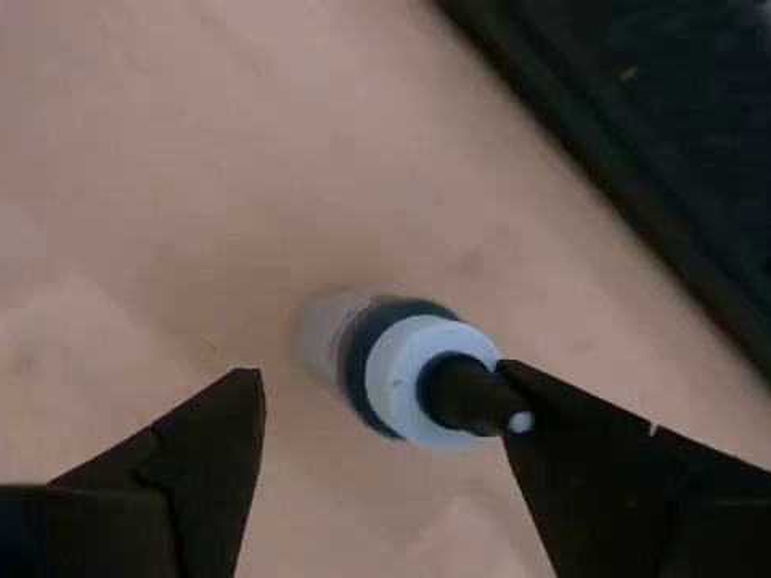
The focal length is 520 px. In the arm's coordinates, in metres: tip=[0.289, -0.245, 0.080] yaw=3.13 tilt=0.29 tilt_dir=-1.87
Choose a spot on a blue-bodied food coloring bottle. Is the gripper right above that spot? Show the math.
Blue-bodied food coloring bottle: pixel (403, 365)
Where the gripper would land: (382, 379)
Gap right in the picture: about 0.003 m
Gap up in the picture: about 0.005 m
Picture right, in the arm's axes = (cos(yaw), sin(yaw)) = (cos(3.13), sin(3.13)) = (-1.000, 0.012)
Picture up, in the arm's axes = (-sin(yaw), cos(yaw)) = (-0.012, -1.000)
Move = gap right * picture right + gap up * picture up = 0.003 * (-1.000, 0.012) + 0.005 * (-0.012, -1.000) = (-0.003, -0.005) m
Goal = tip + move = (0.289, -0.245) + (-0.003, -0.005) = (0.286, -0.250) m
Length of the move = sqrt((-0.003)^2 + (-0.005)^2) = 0.006 m
Lined up (within 0.02 m)? 0.006 < 0.02, so yes
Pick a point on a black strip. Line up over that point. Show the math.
Black strip: pixel (669, 161)
Where the gripper would land: (382, 379)
Gap right in the picture: about 0.112 m
Gap up in the picture: about 0.058 m
Picture right, in the arm's axes = (cos(yaw), sin(yaw)) = (cos(3.13), sin(3.13)) = (-1.000, 0.012)
Picture up, in the arm's axes = (-sin(yaw), cos(yaw)) = (-0.012, -1.000)
Move = gap right * picture right + gap up * picture up = 0.112 * (-1.000, 0.012) + 0.058 * (-0.012, -1.000) = (-0.113, -0.057) m
Goal = tip + move = (0.289, -0.245) + (-0.113, -0.057) = (0.176, -0.302) m
Length of the move = sqrt((-0.113)^2 + (-0.057)^2) = 0.127 m
Lined up already (within 0.02 m)? 0.127 >= 0.02, so no
